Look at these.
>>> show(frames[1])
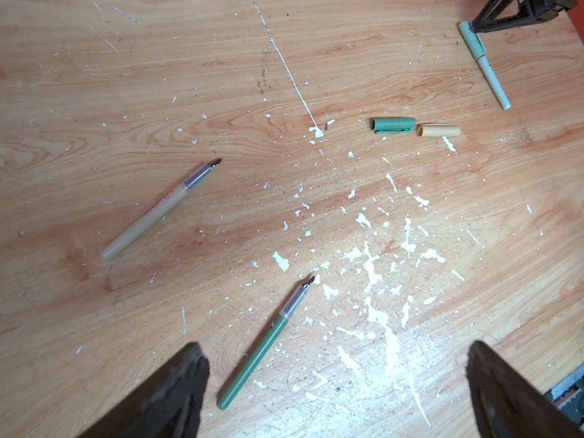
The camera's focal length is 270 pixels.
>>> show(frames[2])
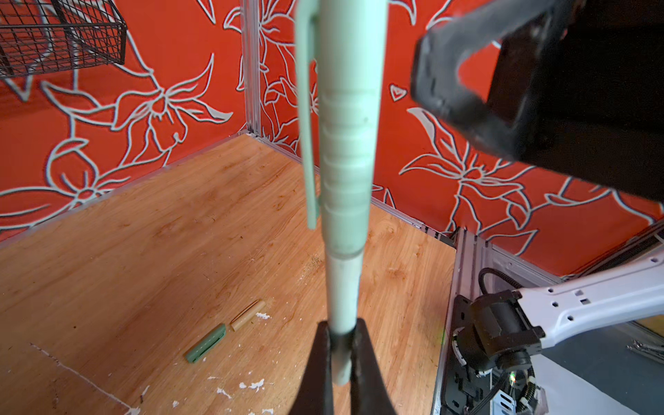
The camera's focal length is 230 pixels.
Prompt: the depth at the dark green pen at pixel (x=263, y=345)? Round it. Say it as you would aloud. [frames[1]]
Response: Twenty-five centimetres

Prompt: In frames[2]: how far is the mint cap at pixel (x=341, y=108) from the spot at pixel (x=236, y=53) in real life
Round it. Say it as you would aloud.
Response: Seventy-seven centimetres

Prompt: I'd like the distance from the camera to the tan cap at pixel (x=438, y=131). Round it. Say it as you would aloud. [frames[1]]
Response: Thirty-one centimetres

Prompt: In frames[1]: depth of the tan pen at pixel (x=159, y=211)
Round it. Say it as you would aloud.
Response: Twenty-six centimetres

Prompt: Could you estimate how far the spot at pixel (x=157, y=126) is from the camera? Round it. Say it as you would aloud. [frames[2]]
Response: Fifty-five centimetres

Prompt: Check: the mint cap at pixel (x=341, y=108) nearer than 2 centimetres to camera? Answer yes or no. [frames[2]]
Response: No

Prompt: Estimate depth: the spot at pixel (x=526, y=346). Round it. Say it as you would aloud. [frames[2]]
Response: Thirty-one centimetres

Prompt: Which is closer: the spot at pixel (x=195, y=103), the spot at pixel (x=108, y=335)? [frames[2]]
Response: The spot at pixel (x=108, y=335)

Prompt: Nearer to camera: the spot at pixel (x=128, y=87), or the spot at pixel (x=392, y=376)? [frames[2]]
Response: The spot at pixel (x=392, y=376)

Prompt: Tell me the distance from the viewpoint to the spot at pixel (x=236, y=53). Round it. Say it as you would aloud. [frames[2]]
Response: Sixty-six centimetres

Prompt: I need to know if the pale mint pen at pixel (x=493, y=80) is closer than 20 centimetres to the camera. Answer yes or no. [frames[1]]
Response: No

